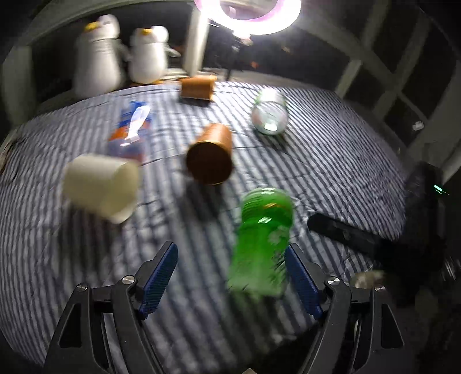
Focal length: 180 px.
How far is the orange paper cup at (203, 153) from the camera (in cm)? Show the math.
True size ≈ 6.0 cm
Endpoints: (186, 154), (231, 153)
Size in pixels = sqrt((231 - 186)^2 + (154 - 153)^2) = 45 px
Depth = focal length * true size / size in pixels = 180 * 6.0 / 45 = 24.0 cm
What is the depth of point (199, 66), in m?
0.519
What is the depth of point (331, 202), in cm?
30.3
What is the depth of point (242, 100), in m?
0.448
